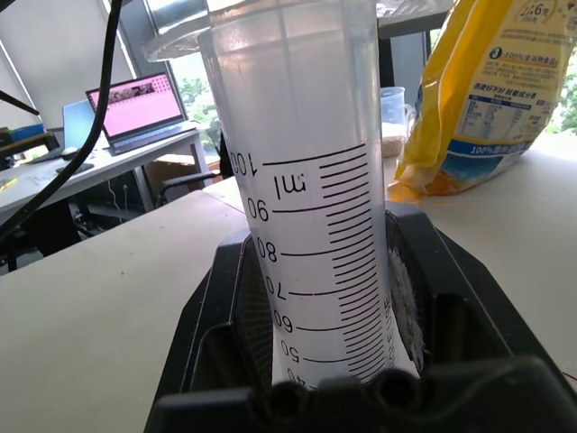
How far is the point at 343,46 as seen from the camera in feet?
0.209

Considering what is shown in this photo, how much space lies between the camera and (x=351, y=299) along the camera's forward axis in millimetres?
79

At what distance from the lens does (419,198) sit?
0.389 meters

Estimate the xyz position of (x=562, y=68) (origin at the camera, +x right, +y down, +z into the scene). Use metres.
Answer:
(0.244, -0.130, 0.310)

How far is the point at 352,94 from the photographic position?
66 millimetres

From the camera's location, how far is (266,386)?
67 mm

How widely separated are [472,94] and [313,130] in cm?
32.0

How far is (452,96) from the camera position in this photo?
324 millimetres

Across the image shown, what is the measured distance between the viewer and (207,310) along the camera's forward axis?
6.4 cm

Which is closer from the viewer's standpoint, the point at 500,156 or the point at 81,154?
the point at 81,154

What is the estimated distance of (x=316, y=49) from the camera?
6.2 centimetres

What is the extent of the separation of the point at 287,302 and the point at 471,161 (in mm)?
336

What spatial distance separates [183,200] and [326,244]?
466 mm

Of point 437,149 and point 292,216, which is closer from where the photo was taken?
point 292,216

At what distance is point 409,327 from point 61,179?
216mm

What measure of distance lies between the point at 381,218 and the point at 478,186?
38.6 centimetres

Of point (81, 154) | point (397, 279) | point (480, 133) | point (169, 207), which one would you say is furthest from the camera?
point (169, 207)

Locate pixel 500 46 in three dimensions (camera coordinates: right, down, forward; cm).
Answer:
(18.2, -14.3, 29.7)

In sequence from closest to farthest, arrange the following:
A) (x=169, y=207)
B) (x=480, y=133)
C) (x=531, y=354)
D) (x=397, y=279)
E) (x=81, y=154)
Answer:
(x=531, y=354)
(x=397, y=279)
(x=81, y=154)
(x=480, y=133)
(x=169, y=207)

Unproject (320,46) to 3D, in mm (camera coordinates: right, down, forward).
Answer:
(6, -30, 62)

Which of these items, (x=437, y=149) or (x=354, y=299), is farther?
(x=437, y=149)

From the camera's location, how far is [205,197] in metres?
0.512
